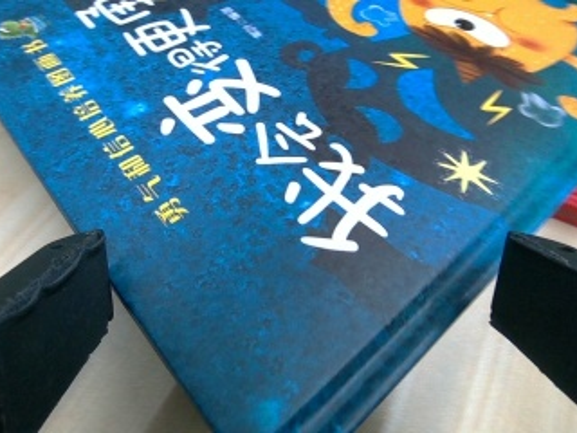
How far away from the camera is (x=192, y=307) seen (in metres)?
0.084

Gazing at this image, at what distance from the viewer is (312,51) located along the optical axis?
15.2cm

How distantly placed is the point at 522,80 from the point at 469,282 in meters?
0.104

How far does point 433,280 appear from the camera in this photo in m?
0.093

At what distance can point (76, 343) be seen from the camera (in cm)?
6.9

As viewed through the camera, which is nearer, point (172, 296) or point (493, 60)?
point (172, 296)

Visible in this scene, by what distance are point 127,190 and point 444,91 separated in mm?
115

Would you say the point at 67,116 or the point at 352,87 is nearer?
the point at 67,116

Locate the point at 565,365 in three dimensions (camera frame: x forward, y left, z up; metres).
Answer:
(0.073, -0.050, -0.027)

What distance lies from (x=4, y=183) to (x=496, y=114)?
18.3 cm

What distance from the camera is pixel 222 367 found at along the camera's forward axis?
7.8cm

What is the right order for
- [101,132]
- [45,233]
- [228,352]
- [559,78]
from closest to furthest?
[228,352] → [101,132] → [45,233] → [559,78]

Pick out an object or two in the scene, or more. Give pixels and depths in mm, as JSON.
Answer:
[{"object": "blue book", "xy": [273, 181], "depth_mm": 105}]

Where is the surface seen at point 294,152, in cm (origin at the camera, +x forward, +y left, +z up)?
(11.2, -0.2, 1.8)

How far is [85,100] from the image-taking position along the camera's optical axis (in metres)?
0.122

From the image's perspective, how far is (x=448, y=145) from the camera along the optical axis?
12.3 centimetres

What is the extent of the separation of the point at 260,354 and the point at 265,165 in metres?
0.051

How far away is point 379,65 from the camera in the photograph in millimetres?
150
